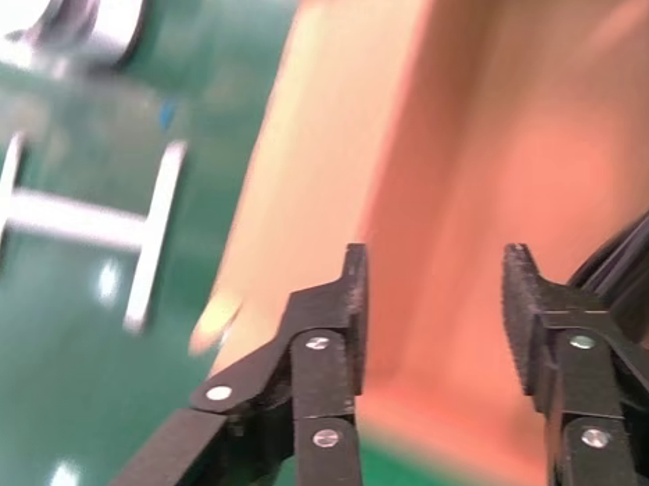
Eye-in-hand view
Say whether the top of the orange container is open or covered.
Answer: Open
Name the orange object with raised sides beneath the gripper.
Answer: A box or bin
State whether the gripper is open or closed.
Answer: Open
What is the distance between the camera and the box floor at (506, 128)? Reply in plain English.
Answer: Maybe 28.9 cm.
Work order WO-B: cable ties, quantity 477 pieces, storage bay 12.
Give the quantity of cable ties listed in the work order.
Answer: The work order lists 477 pieces of cable ties.
